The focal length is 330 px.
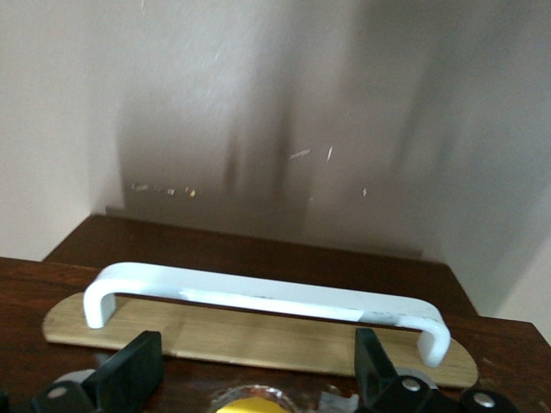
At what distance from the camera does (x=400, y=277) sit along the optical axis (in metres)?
0.287

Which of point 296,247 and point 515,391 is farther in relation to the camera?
point 296,247

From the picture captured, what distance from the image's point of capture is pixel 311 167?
10.95 inches

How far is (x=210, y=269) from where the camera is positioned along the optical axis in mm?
257

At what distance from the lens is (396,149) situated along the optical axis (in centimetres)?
26.7

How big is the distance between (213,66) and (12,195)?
0.733 ft

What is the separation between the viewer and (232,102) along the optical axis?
25.4 cm

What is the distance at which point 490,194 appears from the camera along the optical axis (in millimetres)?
284

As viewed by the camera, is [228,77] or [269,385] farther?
[228,77]

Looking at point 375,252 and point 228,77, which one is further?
point 375,252

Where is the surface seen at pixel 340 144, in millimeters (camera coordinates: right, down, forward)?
(50, -52, 268)

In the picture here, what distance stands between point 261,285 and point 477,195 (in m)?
0.229

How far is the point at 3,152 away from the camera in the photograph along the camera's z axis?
28.1cm

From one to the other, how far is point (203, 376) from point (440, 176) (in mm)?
235

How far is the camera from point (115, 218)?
296mm

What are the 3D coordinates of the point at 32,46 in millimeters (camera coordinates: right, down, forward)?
(-178, -118, 239)

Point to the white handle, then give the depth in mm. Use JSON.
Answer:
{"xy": [259, 299], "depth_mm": 143}

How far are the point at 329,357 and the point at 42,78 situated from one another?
28.0 cm
